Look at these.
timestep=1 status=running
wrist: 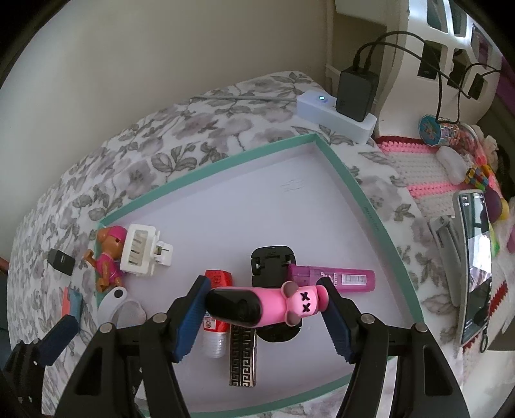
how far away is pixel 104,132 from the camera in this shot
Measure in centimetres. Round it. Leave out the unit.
34
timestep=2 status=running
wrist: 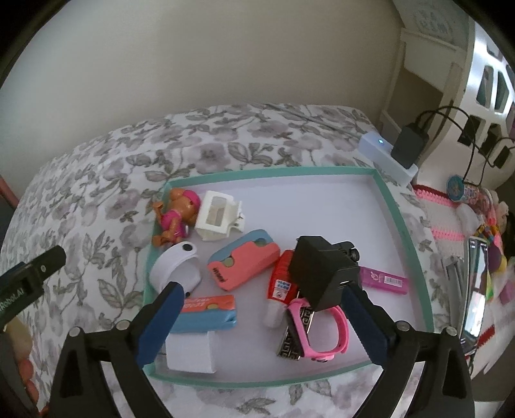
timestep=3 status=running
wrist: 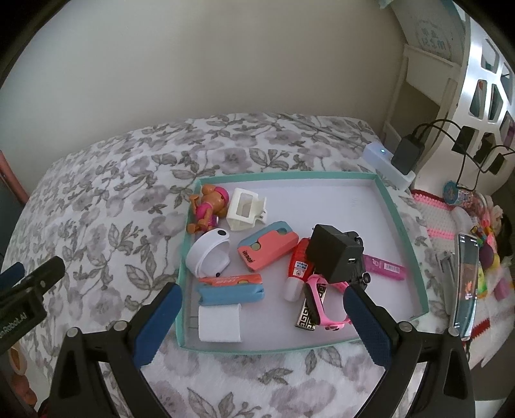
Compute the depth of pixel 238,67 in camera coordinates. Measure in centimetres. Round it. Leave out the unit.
38
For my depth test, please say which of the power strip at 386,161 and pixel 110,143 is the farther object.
pixel 110,143
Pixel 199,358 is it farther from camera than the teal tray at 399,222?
no
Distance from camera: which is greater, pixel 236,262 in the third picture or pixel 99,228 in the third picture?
pixel 99,228 in the third picture
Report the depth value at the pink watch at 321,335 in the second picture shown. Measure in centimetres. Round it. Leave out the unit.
16
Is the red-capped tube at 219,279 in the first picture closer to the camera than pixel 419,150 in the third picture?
yes
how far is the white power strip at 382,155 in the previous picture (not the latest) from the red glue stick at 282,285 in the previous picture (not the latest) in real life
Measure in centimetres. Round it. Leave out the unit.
27
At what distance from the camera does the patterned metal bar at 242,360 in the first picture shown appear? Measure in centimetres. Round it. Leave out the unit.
13
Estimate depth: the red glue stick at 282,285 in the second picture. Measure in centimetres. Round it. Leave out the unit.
17
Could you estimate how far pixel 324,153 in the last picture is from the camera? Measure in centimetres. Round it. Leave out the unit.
35
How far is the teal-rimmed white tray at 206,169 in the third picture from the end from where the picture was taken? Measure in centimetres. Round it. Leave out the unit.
20
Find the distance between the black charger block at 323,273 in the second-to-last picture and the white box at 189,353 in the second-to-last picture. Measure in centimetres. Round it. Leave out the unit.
13
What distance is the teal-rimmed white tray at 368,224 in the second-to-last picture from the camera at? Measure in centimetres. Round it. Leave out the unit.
22
